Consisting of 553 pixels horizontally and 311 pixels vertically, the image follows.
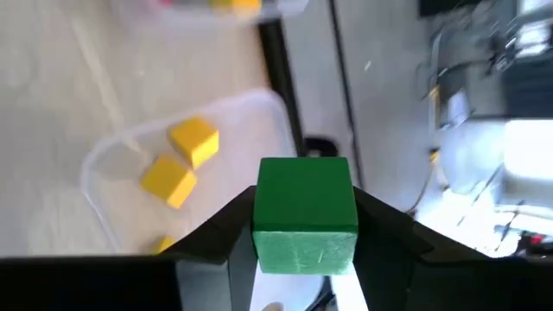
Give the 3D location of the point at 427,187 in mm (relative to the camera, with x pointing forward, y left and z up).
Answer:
(2600, -1421, -294)

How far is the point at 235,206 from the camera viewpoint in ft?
0.278

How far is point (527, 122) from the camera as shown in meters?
3.171

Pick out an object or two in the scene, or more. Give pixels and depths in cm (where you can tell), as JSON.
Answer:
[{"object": "clear bin", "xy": [113, 151]}, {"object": "green cube", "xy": [305, 217], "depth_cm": 8.4}]

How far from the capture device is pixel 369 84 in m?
1.884

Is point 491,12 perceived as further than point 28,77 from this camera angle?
Yes

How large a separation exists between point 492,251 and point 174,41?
4.064 metres

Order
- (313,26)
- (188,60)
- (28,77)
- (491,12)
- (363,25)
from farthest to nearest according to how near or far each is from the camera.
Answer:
(491,12), (363,25), (313,26), (188,60), (28,77)

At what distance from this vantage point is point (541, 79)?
2.820m

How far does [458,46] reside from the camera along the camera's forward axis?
2.632 metres

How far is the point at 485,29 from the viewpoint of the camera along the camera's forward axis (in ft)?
8.621

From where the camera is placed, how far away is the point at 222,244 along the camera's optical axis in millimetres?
63

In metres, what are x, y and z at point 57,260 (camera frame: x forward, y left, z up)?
(0.036, 0.028, -0.014)

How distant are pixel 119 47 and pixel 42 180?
11.2 cm

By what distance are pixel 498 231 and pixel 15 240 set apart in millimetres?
4252

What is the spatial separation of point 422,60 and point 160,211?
264.0cm

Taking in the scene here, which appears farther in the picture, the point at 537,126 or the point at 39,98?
the point at 537,126

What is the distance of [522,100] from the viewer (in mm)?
3035
